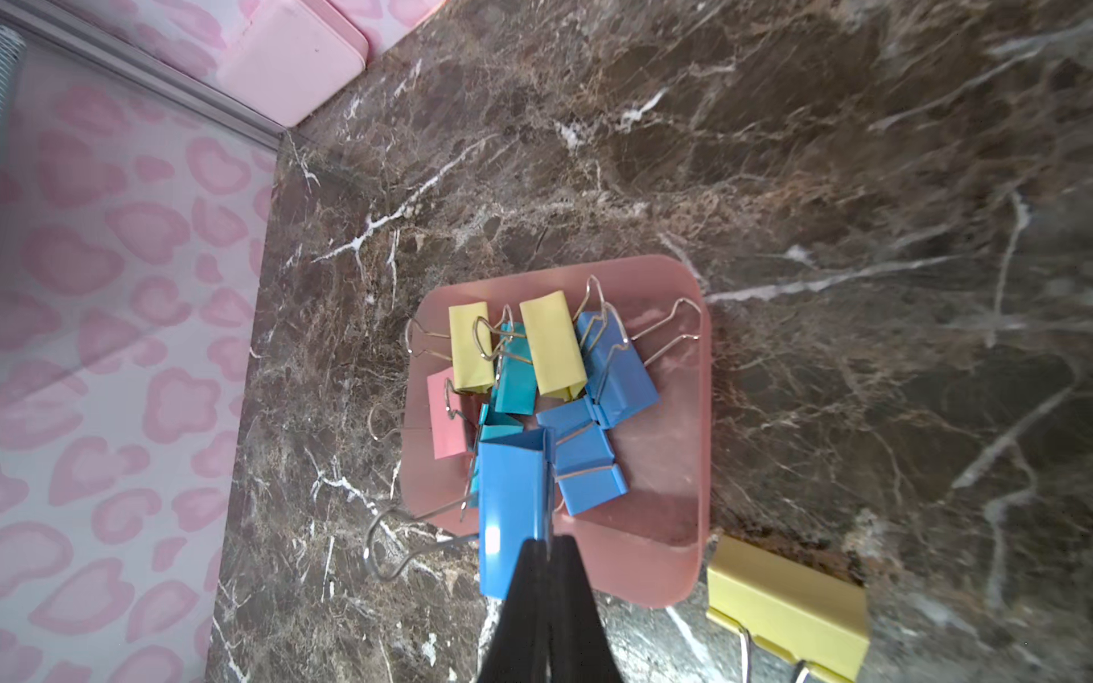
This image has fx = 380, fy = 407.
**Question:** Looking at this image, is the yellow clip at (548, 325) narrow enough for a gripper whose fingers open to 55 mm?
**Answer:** Yes.

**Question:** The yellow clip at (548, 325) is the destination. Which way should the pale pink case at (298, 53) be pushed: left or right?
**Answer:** Right.

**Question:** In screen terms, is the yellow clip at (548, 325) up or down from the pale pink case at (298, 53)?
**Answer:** Down.

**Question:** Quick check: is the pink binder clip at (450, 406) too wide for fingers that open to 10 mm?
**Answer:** Yes.

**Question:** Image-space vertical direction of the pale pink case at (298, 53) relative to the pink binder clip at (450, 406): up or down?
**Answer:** Up.

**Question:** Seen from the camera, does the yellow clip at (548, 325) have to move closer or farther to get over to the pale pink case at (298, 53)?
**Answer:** Farther.

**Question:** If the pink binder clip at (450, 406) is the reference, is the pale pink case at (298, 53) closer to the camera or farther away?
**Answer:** Farther.

